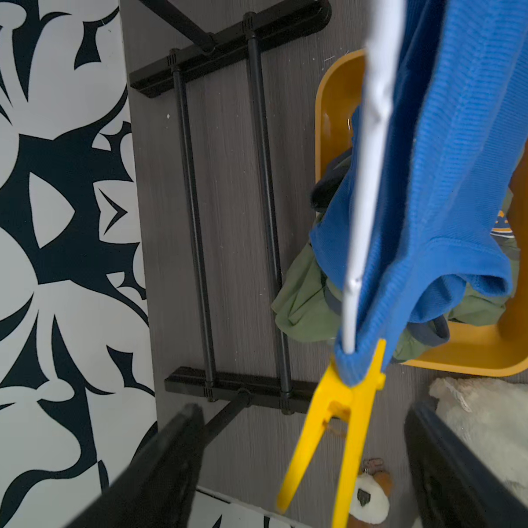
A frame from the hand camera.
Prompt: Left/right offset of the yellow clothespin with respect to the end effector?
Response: Right by 0.016 m.

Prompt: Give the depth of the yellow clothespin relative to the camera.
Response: Approximately 0.098 m.

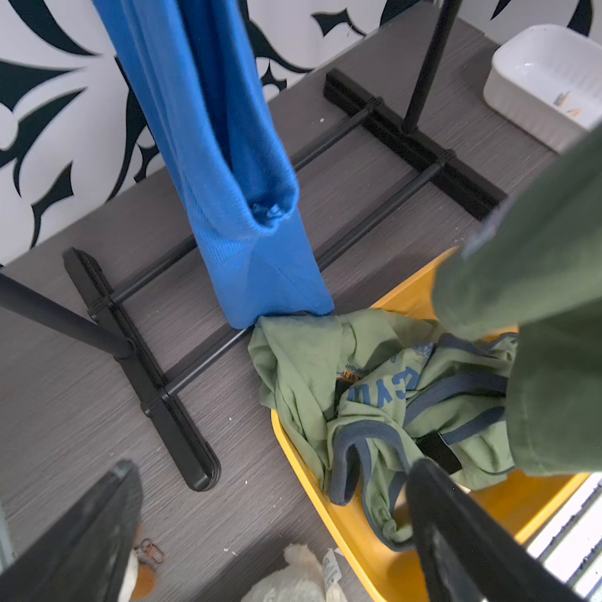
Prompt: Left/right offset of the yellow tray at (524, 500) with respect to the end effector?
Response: Right by 0.266 m.

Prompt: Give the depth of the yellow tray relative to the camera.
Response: Approximately 0.349 m.

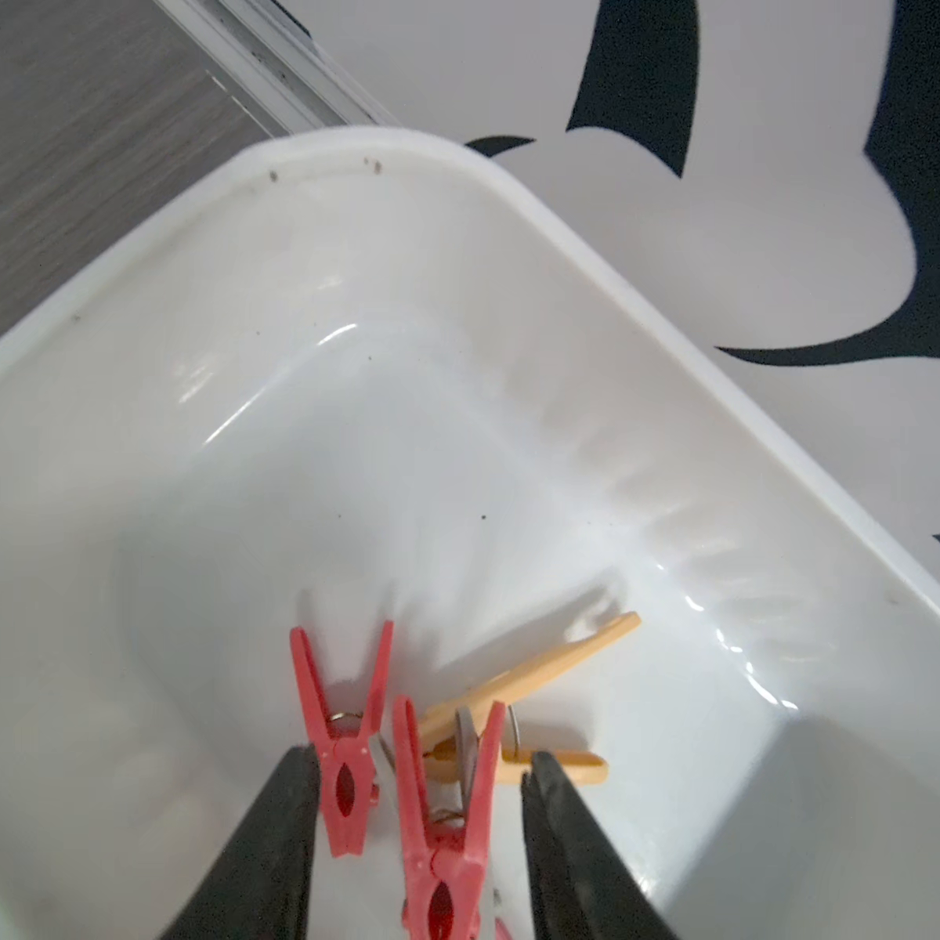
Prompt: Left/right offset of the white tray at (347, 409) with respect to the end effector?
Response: Left by 0.030 m.

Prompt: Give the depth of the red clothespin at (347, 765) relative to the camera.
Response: Approximately 0.140 m.

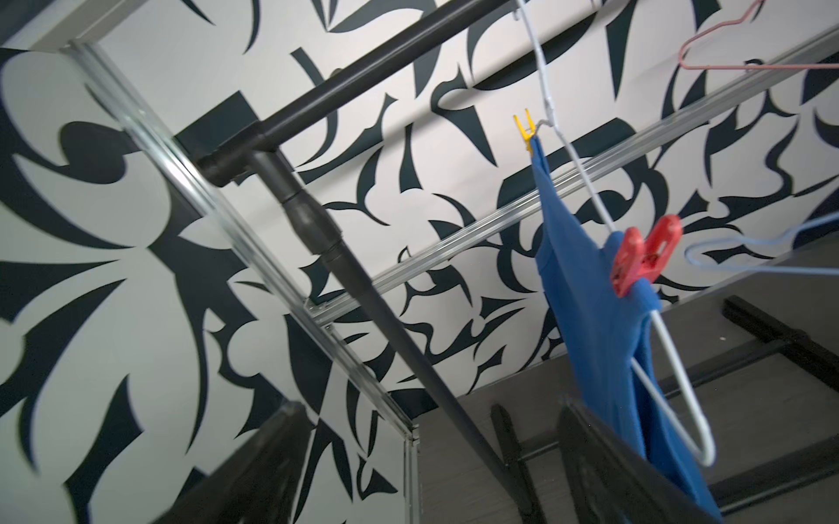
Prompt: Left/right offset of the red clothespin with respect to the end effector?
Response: Right by 0.107 m.

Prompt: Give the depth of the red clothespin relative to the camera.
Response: Approximately 0.146 m.

